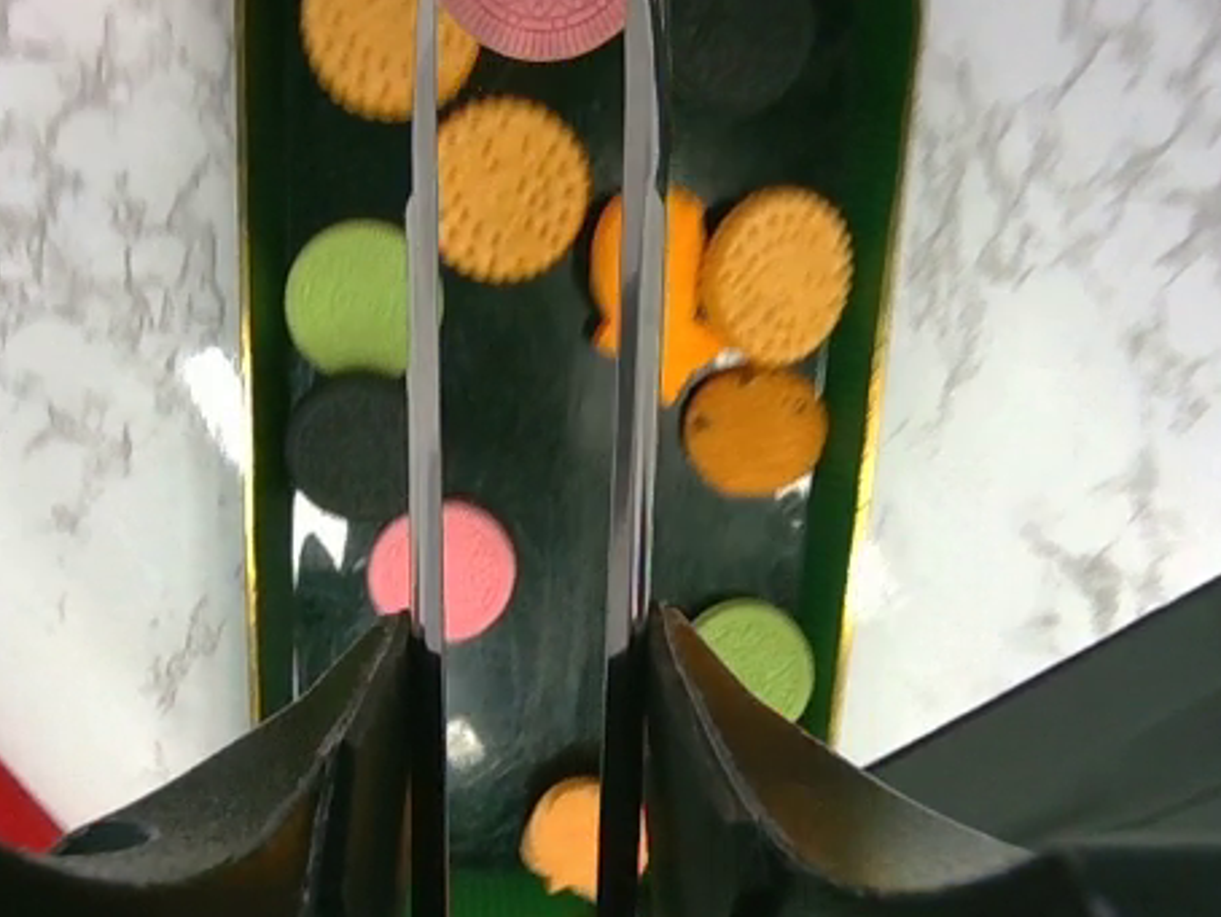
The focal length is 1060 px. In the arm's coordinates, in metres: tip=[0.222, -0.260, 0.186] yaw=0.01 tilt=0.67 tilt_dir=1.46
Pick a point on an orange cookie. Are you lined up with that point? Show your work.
Orange cookie: pixel (778, 262)
Where the gripper would land if it went straight down: (481, 442)
Gap right in the image: about 0.084 m
Gap up in the image: about 0.053 m
Image right, in the arm's axes = (cos(yaw), sin(yaw)) = (cos(0.01), sin(0.01)) = (1.000, 0.010)
Image up, in the arm's axes = (-sin(yaw), cos(yaw)) = (-0.010, 1.000)
Move = gap right * image right + gap up * image up = 0.084 * (1.000, 0.010) + 0.053 * (-0.010, 1.000) = (0.083, 0.054) m
Goal = tip + move = (0.222, -0.260) + (0.083, 0.054) = (0.305, -0.206) m
Distance to move = sqrt(0.083^2 + 0.054^2) = 0.099 m
Lined up (within 0.02 m)? 0.099 >= 0.02, so no
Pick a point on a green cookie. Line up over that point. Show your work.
Green cookie: pixel (754, 638)
Where the gripper would land if it went straight down: (481, 442)
Gap right in the image: about 0.084 m
Gap up in the image: about -0.063 m
Image right, in the arm's axes = (cos(yaw), sin(yaw)) = (cos(0.01), sin(0.01)) = (1.000, 0.010)
Image up, in the arm's axes = (-sin(yaw), cos(yaw)) = (-0.010, 1.000)
Move = gap right * image right + gap up * image up = 0.084 * (1.000, 0.010) + (-0.063) * (-0.010, 1.000) = (0.085, -0.062) m
Goal = tip + move = (0.222, -0.260) + (0.085, -0.062) = (0.307, -0.322) m
Distance to move = sqrt(0.085^2 + (-0.062)^2) = 0.105 m
Lined up before moving (within 0.02 m)? 0.105 >= 0.02, so no
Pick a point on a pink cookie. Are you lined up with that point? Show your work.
Pink cookie: pixel (480, 571)
Where the gripper would land if it went straight down: (481, 442)
Gap right in the image: about -0.001 m
Gap up in the image: about -0.039 m
Image right, in the arm's axes = (cos(yaw), sin(yaw)) = (cos(0.01), sin(0.01)) = (1.000, 0.010)
Image up, in the arm's axes = (-sin(yaw), cos(yaw)) = (-0.010, 1.000)
Move = gap right * image right + gap up * image up = -0.001 * (1.000, 0.010) + (-0.039) * (-0.010, 1.000) = (-0.001, -0.039) m
Goal = tip + move = (0.222, -0.260) + (-0.001, -0.039) = (0.221, -0.299) m
Distance to move = sqrt((-0.001)^2 + (-0.039)^2) = 0.039 m
Lined up (within 0.02 m)? 0.039 >= 0.02, so no
